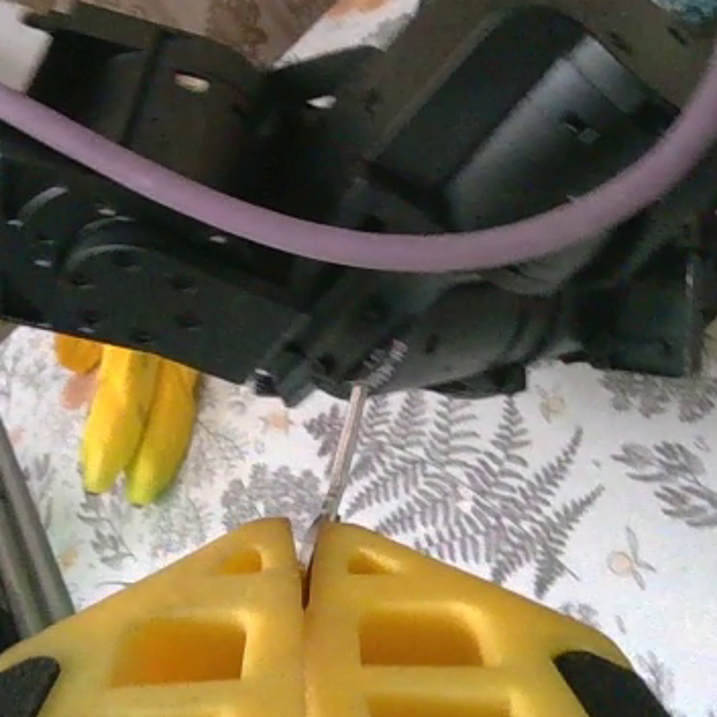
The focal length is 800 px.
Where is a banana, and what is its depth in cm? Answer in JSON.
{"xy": [129, 371], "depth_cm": 44.1}
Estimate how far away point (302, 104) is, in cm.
21.9
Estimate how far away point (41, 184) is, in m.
0.17
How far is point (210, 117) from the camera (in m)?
0.19
